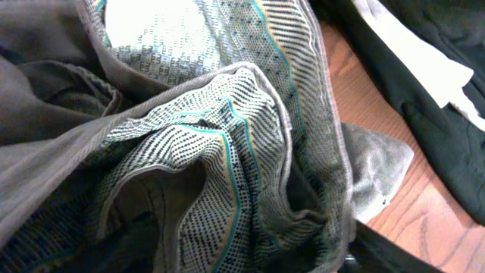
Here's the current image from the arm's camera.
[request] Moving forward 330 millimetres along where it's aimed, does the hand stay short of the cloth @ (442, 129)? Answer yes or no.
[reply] no
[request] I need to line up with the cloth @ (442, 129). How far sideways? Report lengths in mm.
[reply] right 240
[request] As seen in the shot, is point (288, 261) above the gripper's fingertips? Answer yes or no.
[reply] no
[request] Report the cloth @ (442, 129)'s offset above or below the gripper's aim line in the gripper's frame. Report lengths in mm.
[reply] down 50
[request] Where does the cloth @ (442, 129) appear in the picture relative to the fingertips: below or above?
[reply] above
